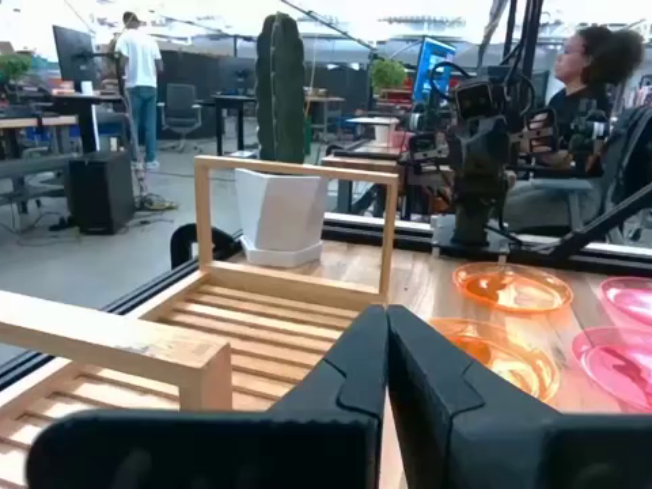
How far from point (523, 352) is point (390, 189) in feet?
0.75

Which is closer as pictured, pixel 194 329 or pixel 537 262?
pixel 194 329

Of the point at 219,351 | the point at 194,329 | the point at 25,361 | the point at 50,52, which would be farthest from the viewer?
the point at 50,52

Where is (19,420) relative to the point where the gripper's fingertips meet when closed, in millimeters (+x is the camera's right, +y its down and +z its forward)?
(-246, 112, 230)

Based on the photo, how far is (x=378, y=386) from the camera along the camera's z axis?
65 millimetres

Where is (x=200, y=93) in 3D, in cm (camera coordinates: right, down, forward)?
(-153.5, -185.8, 547.9)

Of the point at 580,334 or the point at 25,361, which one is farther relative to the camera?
the point at 580,334

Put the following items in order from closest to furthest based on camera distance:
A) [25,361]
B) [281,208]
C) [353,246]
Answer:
[25,361] → [281,208] → [353,246]

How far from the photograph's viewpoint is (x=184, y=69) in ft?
17.73

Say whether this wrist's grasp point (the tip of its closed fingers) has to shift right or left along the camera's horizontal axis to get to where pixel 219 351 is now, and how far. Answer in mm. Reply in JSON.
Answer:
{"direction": "left", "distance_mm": 51}

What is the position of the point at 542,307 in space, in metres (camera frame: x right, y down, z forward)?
(0.285, 0.083, 0.561)

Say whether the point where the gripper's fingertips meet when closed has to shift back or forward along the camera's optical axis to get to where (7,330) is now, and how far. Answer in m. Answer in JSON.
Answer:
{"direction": "forward", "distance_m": 0.055}

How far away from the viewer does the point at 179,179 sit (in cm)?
528.5

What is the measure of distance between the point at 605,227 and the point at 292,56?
549mm

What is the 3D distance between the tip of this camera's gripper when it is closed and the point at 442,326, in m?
0.43

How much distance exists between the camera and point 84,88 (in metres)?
4.19

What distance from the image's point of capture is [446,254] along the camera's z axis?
0.74 metres

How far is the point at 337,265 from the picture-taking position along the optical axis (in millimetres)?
693

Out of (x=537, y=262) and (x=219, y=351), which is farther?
(x=537, y=262)

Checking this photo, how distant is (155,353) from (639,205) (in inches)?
29.52

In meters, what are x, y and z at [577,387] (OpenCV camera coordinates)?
(0.240, 0.136, 0.402)

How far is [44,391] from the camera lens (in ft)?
1.19

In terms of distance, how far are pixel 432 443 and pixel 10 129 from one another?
4098 mm

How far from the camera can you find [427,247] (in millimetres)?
763

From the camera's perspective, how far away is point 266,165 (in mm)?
514

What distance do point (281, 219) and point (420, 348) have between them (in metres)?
0.58

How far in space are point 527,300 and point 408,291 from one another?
16.1 centimetres
